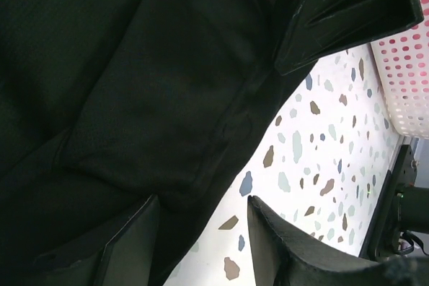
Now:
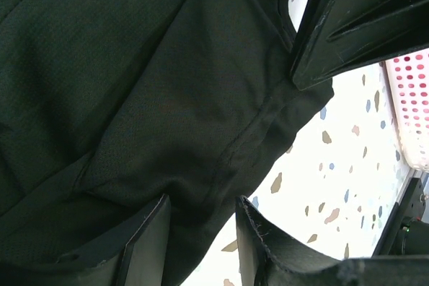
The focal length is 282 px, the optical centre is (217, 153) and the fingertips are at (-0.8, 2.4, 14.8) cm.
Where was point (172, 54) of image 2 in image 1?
[152, 20]
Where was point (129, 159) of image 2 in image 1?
[114, 132]
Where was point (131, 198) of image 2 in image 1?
[118, 175]
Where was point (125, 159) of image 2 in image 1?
[109, 133]
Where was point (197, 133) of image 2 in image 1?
[188, 104]
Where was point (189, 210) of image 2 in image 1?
[181, 187]
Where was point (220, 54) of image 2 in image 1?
[202, 20]
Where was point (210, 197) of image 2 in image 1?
[202, 172]
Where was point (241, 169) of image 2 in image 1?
[233, 141]
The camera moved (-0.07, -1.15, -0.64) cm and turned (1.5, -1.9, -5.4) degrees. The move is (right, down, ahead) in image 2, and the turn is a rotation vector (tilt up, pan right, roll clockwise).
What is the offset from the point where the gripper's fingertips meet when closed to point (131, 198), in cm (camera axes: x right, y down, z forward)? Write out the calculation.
Match in image 1: (118, 175)
Lens distortion: small
Corrected for the turn = (118, 175) rotated by (-1.5, 1.9, 5.4) degrees = (126, 173)
Parallax in y = 173 - 198 = -25 px
Pixels from centre = 173 - 153 = 20 px
Depth = (focal length * move down - pixels from centre * move ahead) / parallax = (282 * (-1.15) - 20 * (-0.64)) / (-25) = (-324.3 - (-12.8)) / (-25) = -311.5 / (-25) = 12.5 cm
Right of the camera = (x - centre x) * depth / focal length = (131 - 217) * 12.5 / 282 = -3.8 cm
Down from the camera = (y - centre y) * depth / focal length = (198 - 153) * 12.5 / 282 = 2.0 cm
Offset = (right, down, depth) - fingertips = (-3.8, 2.0, 12.5) - (-0.8, 2.4, 14.8) = (-3.0, -0.4, -2.3) cm
Between the fingers? no
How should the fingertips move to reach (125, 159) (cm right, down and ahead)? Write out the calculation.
Match in image 1: (109, 133)
Lens distortion: small
Corrected for the turn = (109, 133) rotated by (-1.5, 1.9, 5.4) degrees = (122, 131)
Parallax in y = 131 - 159 = -28 px
Pixels from centre = 131 - 153 = -22 px
Depth = (focal length * move down - pixels from centre * move ahead) / parallax = (282 * (-1.15) - (-22) * (-0.64)) / (-28) = (-324.3 - 14.08) / (-28) = -338.38 / (-28) = 12.1 cm
Right of the camera = (x - centre x) * depth / focal length = (125 - 217) * 12.1 / 282 = -3.9 cm
Down from the camera = (y - centre y) * depth / focal length = (159 - 153) * 12.1 / 282 = 0.3 cm
Offset = (right, down, depth) - fingertips = (-3.9, 0.3, 12.1) - (-0.8, 2.4, 14.8) = (-3.1, -2.1, -2.7) cm
Between the fingers? no
